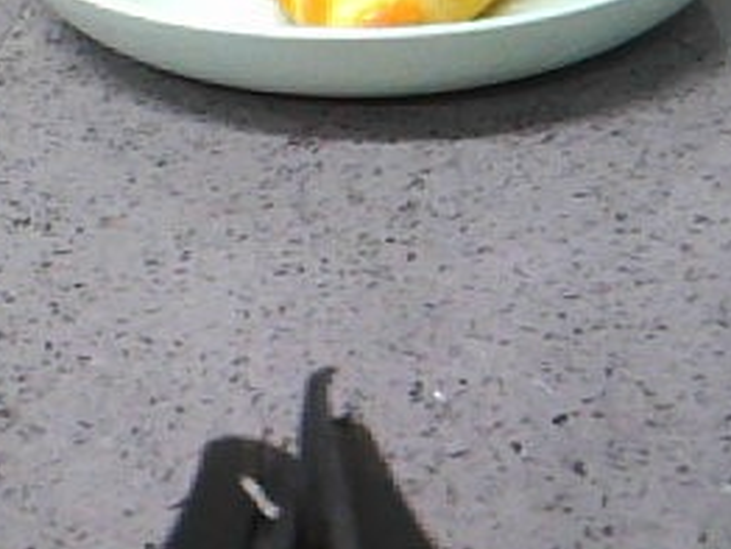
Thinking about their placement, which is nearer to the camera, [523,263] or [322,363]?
[322,363]

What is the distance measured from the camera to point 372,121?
31.0cm

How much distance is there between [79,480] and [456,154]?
117 mm

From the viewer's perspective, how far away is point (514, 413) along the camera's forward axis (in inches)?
8.98

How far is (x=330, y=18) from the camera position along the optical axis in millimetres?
308

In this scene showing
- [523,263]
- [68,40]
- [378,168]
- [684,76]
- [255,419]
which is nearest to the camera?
[255,419]

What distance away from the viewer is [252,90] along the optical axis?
0.323 meters

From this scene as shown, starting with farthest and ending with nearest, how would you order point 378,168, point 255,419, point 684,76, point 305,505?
point 684,76 → point 378,168 → point 255,419 → point 305,505

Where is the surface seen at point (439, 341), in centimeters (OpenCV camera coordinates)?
(1.3, 1.2, 24.4)

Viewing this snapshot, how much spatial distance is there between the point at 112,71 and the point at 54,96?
0.018 m

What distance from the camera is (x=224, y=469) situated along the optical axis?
0.105 m

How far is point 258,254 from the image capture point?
0.267m

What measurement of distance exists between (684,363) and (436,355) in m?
0.041

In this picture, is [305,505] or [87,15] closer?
[305,505]

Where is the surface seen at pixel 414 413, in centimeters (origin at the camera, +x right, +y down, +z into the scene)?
(0.8, 2.3, 22.9)

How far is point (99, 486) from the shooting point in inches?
8.51

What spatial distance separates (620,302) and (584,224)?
0.025 metres

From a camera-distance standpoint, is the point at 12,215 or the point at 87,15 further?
the point at 87,15

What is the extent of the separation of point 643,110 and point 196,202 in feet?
0.336

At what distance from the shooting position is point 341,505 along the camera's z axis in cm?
9.9

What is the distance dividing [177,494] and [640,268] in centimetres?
9.8

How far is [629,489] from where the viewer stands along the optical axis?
21.4 centimetres

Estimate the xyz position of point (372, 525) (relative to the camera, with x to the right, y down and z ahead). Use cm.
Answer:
(0.0, 1.7, 9.6)
